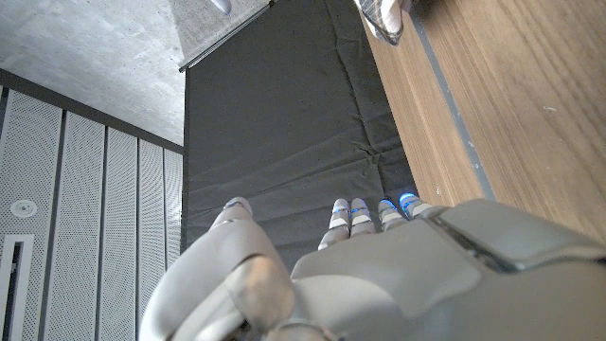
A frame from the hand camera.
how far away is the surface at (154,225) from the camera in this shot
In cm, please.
I'd estimate 142.5 centimetres.

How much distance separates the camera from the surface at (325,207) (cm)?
64.8 centimetres, roughly.

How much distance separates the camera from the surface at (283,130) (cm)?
Close to 76.7 centimetres.

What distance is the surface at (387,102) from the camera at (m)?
It's 0.622 metres away.

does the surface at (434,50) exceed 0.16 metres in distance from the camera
Yes

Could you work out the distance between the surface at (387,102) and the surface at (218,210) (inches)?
It comes to 26.9 inches.

